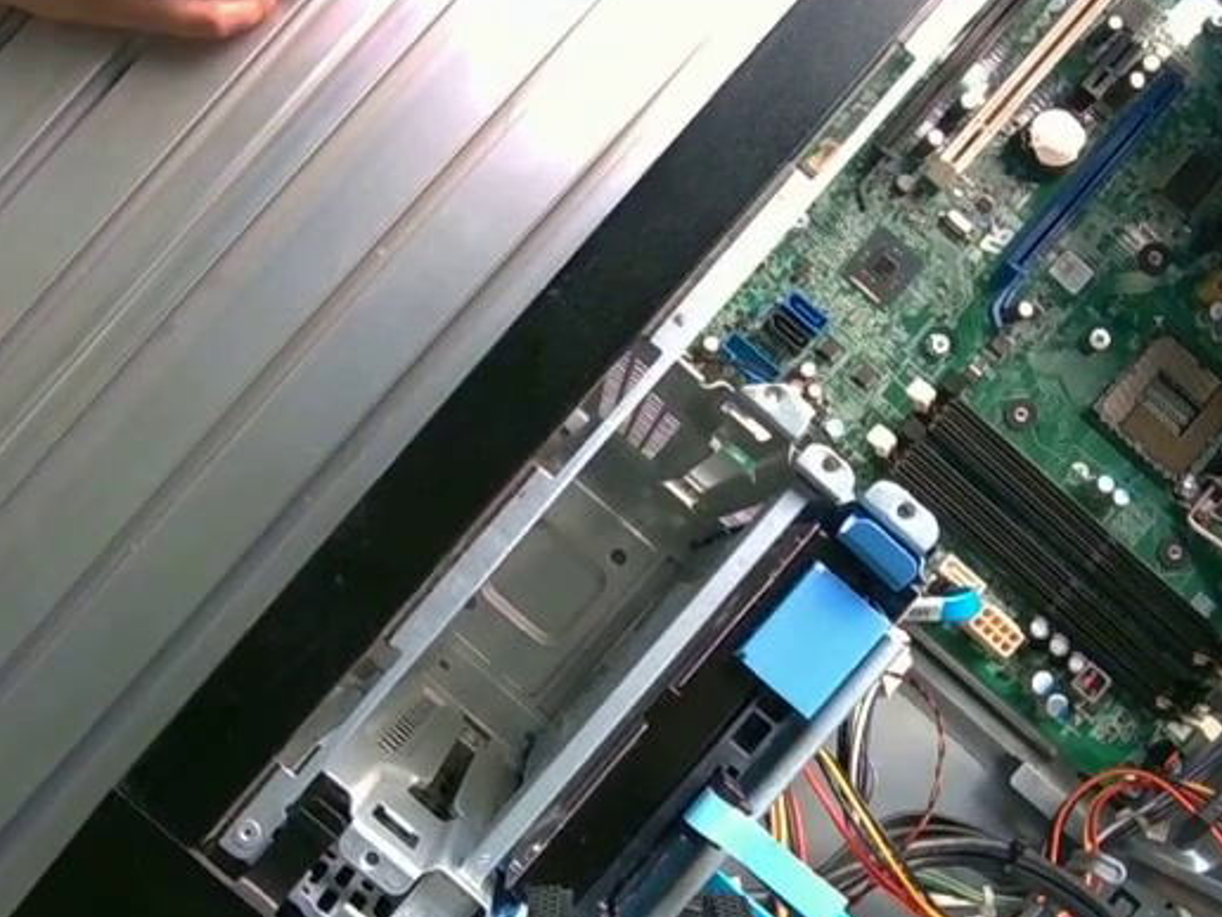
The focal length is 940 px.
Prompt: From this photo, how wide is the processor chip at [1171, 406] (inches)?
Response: Something like 1.5 inches.

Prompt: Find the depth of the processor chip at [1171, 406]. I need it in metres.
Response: It's 0.335 metres away.

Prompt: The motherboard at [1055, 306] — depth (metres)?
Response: Looks like 0.334 metres.

